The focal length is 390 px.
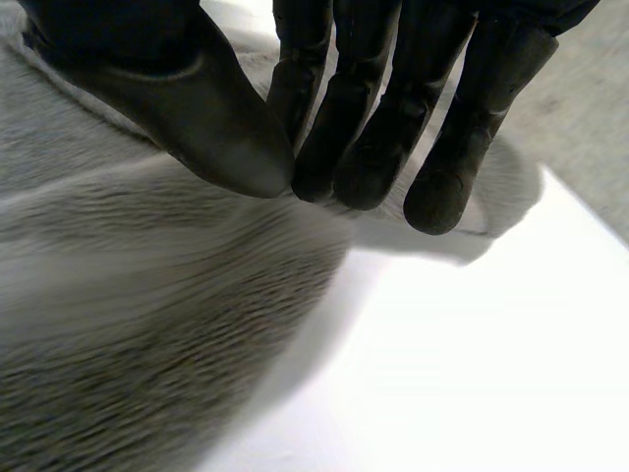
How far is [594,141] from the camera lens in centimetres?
62.8

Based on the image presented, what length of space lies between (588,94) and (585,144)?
3.06 inches

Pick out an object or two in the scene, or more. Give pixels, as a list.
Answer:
- table [442, 374]
- towel [147, 295]

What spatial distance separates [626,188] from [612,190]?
1.8 cm

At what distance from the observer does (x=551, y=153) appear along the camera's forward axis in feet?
2.195

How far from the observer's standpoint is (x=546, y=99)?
652 millimetres

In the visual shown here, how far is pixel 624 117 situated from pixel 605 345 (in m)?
0.448

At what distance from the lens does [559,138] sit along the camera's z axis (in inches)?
25.79

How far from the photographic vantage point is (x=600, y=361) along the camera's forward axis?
310 mm

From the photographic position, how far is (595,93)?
2.003 feet

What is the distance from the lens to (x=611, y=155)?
0.618 m

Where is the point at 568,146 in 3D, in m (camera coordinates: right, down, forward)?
(0.437, -0.147, 0.651)

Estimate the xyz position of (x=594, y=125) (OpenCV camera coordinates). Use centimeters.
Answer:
(45.9, -17.4, 62.2)

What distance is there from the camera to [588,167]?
64.2cm

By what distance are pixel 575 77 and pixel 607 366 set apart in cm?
50.9
